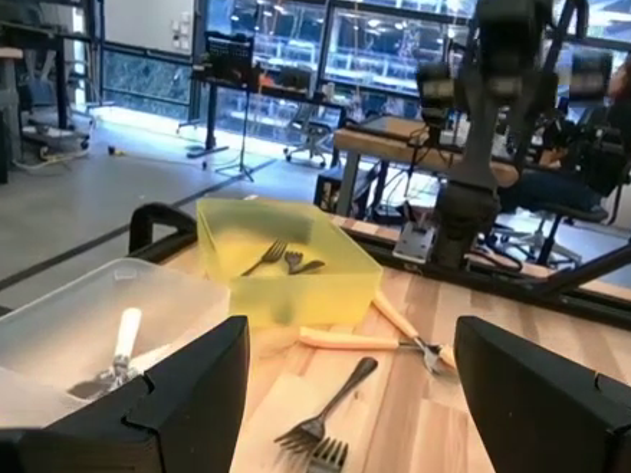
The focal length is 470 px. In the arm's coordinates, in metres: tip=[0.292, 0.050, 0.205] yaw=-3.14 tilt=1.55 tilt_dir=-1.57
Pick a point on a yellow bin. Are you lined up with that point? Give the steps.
Yellow bin: pixel (322, 296)
Spot straight below the gripper: below the image
Gap right in the image ≈ 0.033 m
Gap up in the image ≈ 0.372 m
Image right, in the arm's axes = (cos(yaw), sin(yaw)) = (cos(-3.14), sin(-3.14)) = (-1.000, -0.002)
Image up, in the arm's axes = (-sin(yaw), cos(yaw)) = (0.002, -1.000)
Move = gap right · image right + gap up · image up = 0.033 · (-1.000, -0.002) + 0.372 · (0.002, -1.000) = (-0.032, -0.372) m
New position = tip + move = (0.292, 0.050) + (-0.032, -0.372) = (0.260, -0.322) m
Distance to move = √((-0.032)² + (-0.372)²) = 0.373 m
Lined up (within 0.02 m)? 0.373 ≥ 0.02, so no
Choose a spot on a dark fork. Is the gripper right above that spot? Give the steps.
Dark fork: pixel (302, 437)
Spot straight below the gripper: below the image
Gap right in the image ≈ 0.019 m
Gap up in the image ≈ 0.194 m
Image right, in the arm's axes = (cos(yaw), sin(yaw)) = (cos(-3.14), sin(-3.14)) = (-1.000, -0.002)
Image up, in the arm's axes = (-sin(yaw), cos(yaw)) = (0.002, -1.000)
Move = gap right · image right + gap up · image up = 0.019 · (-1.000, -0.002) + 0.194 · (0.002, -1.000) = (-0.019, -0.194) m
New position = tip + move = (0.292, 0.050) + (-0.019, -0.194) = (0.273, -0.144) m
Distance to move = √((-0.019)² + (-0.194)²) = 0.195 m
Lined up (within 0.02 m)? 0.195 ≥ 0.02, so no
